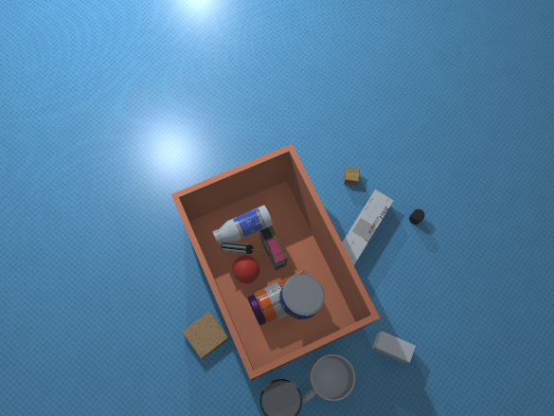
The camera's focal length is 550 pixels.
- estimated depth of the can at column 301, row 297 (centimetres): 106.9
- camera-to-box at column 273, row 247 distance (centimetres): 113.7
- the jar at column 280, row 401 depth from viewpoint (centimetres): 98.2
- pixel column 230, row 278 observed depth (centimetres): 119.5
- deeper of pixel column 334, row 389 and pixel column 262, row 143: pixel column 262, row 143
- viewer distance to pixel column 193, row 212 (centimetres): 118.9
